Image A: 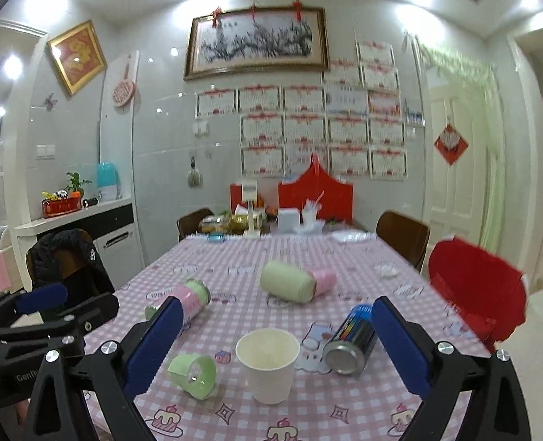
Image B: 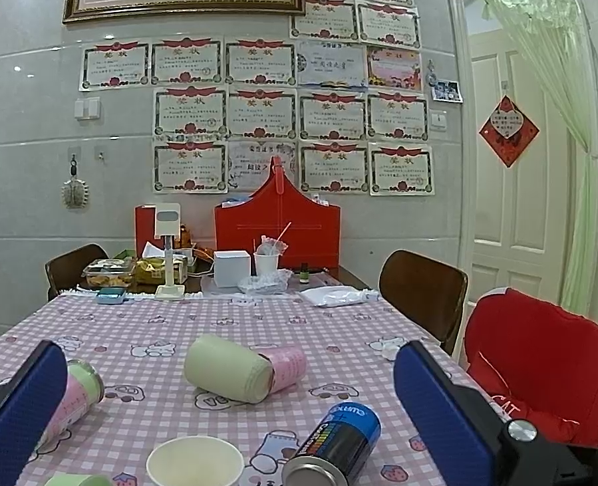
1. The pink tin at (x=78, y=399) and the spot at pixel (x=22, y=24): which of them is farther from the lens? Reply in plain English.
Of the pink tin at (x=78, y=399) and the spot at pixel (x=22, y=24), the more remote from the camera is the spot at pixel (x=22, y=24).
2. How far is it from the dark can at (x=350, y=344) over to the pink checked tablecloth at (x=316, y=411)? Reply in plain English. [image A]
Taking depth into account, the dark can at (x=350, y=344) and the pink checked tablecloth at (x=316, y=411) are 0.3 feet apart.
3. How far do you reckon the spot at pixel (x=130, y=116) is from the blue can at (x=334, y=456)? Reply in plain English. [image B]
The distance separating the spot at pixel (x=130, y=116) and the blue can at (x=334, y=456) is roughly 4.7 feet.
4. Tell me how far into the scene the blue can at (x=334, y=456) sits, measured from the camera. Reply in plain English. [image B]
The blue can at (x=334, y=456) is at a depth of 1.1 feet.
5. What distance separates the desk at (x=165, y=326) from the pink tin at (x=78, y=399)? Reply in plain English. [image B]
The distance separating the desk at (x=165, y=326) and the pink tin at (x=78, y=399) is roughly 1.3 feet.
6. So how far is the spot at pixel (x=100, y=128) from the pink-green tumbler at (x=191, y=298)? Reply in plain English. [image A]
A string stretched from the spot at pixel (x=100, y=128) to the pink-green tumbler at (x=191, y=298) would measure 6.0 feet.
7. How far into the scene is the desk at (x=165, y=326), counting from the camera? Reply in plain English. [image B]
The desk at (x=165, y=326) sits 2.6 feet from the camera.
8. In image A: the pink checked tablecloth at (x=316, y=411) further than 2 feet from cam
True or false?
false
